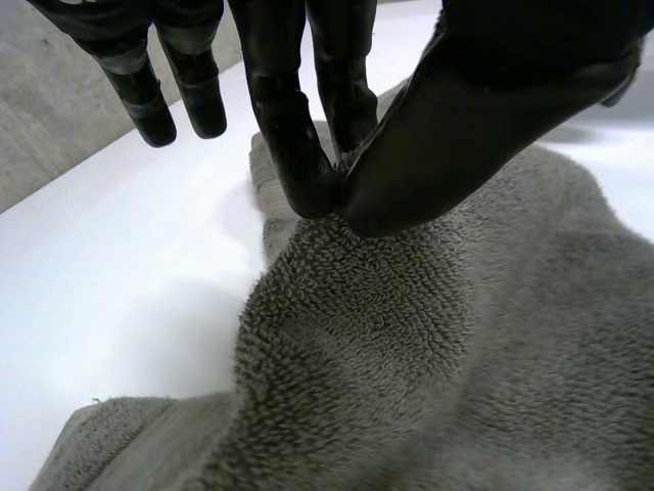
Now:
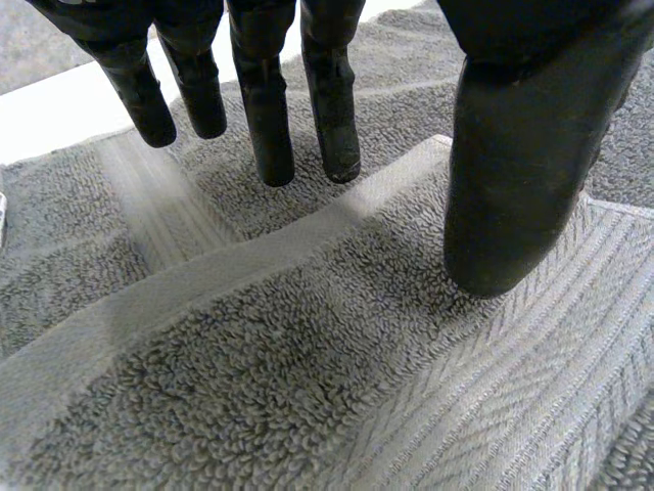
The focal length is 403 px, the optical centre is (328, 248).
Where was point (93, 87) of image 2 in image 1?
out of view
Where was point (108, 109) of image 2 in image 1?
out of view
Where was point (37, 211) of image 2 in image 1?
out of view
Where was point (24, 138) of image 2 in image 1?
out of view
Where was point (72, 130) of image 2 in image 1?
out of view
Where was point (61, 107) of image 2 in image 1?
out of view
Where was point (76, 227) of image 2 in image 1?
out of view
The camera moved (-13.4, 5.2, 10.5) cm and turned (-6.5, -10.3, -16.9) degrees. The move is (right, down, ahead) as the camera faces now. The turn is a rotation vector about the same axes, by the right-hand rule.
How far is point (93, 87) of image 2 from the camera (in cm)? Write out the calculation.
Same point in image 1: out of view, so can't triangulate
Depth ~ 38.6 cm
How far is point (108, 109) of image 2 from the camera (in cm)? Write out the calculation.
Same point in image 1: out of view, so can't triangulate
Depth ~ 32.0 cm
